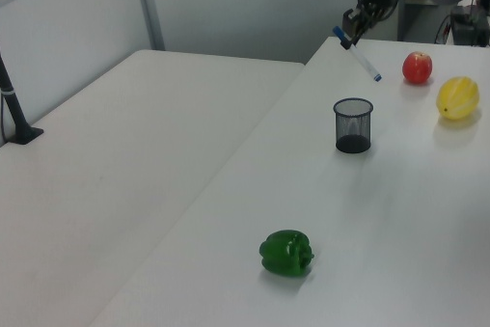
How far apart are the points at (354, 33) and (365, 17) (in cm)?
3.7
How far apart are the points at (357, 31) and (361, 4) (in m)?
0.06
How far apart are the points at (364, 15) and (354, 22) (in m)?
0.03
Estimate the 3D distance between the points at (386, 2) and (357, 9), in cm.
5.5
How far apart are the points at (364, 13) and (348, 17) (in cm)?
3.2
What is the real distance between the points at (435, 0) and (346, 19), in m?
0.21
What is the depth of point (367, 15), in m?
1.12
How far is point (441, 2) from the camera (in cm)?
94.6
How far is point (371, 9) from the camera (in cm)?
111.2
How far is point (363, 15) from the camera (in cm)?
111.3
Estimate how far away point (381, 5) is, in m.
1.08
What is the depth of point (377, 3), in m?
1.08
